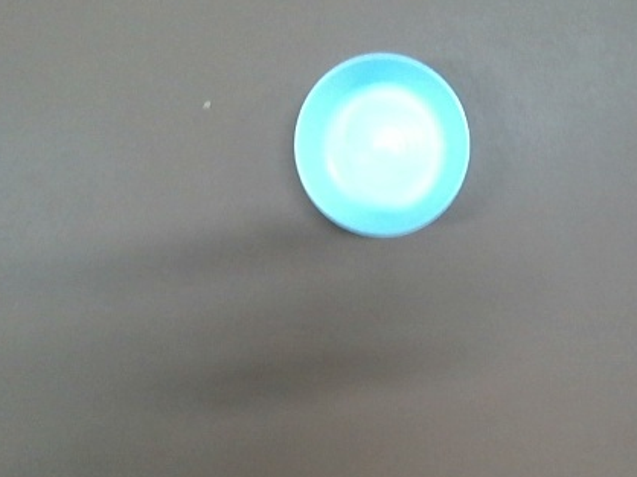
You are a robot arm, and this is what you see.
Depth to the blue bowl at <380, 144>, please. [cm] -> 44.4 cm
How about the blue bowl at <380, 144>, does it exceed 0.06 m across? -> Yep
